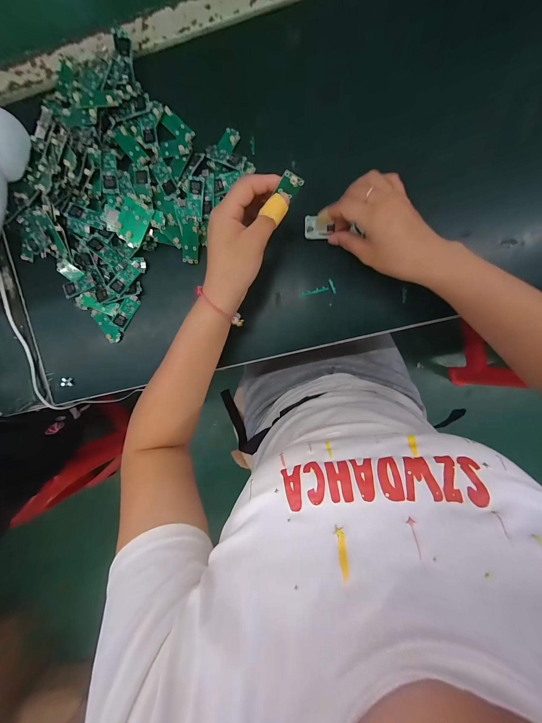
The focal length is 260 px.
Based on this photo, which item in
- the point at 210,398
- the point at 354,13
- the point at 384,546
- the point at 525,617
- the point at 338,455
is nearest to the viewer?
the point at 525,617

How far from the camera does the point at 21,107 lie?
32.0cm

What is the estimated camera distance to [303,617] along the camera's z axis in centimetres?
13.9

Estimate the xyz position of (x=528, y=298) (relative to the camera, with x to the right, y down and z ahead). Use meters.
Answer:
(0.252, -0.061, 0.250)

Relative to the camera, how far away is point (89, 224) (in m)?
0.312

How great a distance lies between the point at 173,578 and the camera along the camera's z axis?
18.8cm

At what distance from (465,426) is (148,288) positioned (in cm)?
117.6

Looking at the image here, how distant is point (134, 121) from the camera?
0.318 metres

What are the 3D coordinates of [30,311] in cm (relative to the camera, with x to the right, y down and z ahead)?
(-34.3, -7.1, 36.5)

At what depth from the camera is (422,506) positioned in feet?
0.561

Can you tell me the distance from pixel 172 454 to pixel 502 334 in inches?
15.11

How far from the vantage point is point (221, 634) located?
5.72 inches

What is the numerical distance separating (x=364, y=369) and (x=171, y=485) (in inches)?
13.78

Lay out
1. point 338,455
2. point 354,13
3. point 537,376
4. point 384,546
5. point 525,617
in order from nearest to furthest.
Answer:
point 525,617 < point 384,546 < point 338,455 < point 537,376 < point 354,13

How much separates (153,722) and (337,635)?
0.103 meters

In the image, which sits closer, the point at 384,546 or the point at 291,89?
the point at 384,546

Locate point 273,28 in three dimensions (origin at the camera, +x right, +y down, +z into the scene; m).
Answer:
(0.003, -0.401, 0.308)

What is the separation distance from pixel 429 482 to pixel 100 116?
1.658ft

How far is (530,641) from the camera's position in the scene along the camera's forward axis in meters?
0.114

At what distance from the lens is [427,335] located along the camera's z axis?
101.5cm

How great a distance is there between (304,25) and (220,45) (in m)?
0.102

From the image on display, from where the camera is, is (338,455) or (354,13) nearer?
(338,455)

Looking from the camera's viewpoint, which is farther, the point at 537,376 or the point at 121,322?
the point at 121,322
